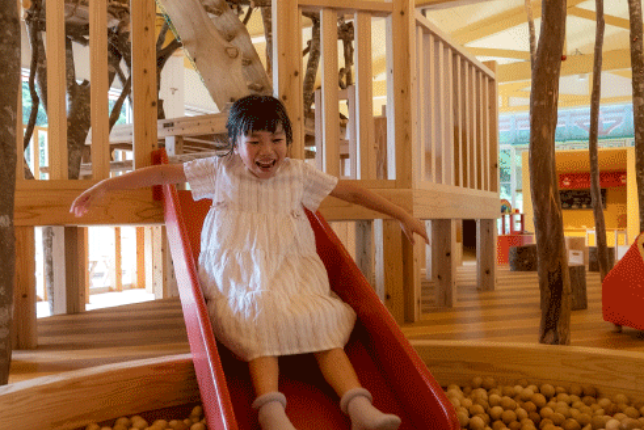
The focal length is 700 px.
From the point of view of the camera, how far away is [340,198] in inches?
89.2

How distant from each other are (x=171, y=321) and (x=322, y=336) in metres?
1.38

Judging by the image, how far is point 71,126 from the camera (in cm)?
390

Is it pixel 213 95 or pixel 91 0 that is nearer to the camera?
pixel 91 0

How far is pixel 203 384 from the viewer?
1495 millimetres

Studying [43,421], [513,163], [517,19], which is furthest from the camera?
[513,163]

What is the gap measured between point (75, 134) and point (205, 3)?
41.6 inches

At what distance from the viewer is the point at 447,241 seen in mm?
3061

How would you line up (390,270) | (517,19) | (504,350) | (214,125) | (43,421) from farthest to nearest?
(517,19) → (214,125) → (390,270) → (504,350) → (43,421)

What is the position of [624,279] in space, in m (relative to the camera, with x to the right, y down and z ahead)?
(0.95, 0.20, 2.20)

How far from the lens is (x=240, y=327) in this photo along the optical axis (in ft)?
5.28

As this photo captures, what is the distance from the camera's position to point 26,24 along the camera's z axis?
3826 mm

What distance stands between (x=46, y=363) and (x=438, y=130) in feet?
6.25

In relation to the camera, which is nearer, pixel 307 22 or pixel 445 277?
pixel 445 277

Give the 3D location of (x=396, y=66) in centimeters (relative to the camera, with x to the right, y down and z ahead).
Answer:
(27, -54, 258)

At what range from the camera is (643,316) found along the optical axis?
2139mm

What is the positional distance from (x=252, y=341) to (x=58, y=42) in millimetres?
1191

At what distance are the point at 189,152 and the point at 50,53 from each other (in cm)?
168

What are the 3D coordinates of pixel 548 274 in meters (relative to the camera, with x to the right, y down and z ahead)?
(0.65, 0.17, 2.01)

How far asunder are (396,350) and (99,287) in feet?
21.1

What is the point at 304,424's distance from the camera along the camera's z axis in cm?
155

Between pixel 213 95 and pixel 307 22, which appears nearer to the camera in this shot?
pixel 213 95

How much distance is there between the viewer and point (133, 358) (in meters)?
2.02
